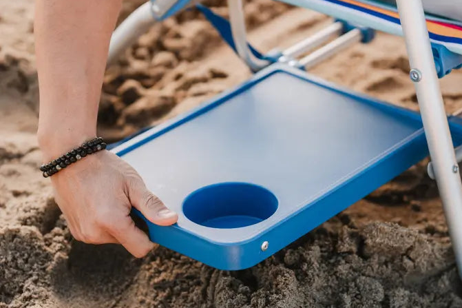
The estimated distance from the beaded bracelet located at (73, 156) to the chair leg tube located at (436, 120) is thirty-four centimetres.
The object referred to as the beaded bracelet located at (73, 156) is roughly six centimetres long.
